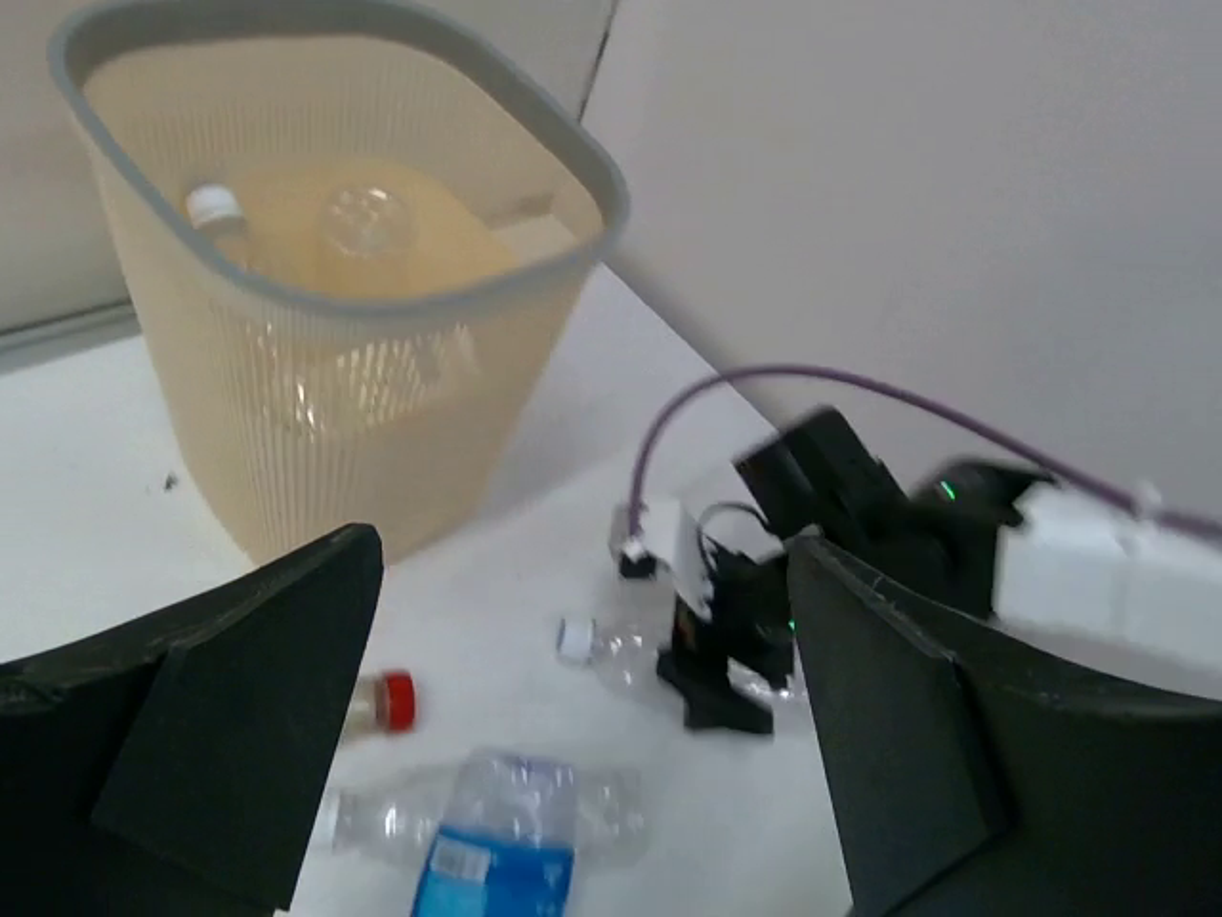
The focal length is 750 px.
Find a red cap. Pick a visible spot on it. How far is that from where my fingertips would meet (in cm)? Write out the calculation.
Where the fingertips would meet: at (580, 549), depth ≈ 14.9 cm
Red cap: at (396, 698), depth ≈ 47.4 cm
Forward = object depth − fingertip depth = 47.4 − 14.9 = 32.5 cm
Right of the fingertips ≈ -13.0 cm
Down from the fingertips ≈ 13.1 cm
Total distance = √(forward² + right² + down²) = √(32.5² + (-13.0)² + 13.1²) = 37.4 cm
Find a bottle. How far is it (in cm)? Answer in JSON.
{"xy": [214, 211], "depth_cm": 42.3}
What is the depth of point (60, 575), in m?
0.483
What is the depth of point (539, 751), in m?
0.524
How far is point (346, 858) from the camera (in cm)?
44.7
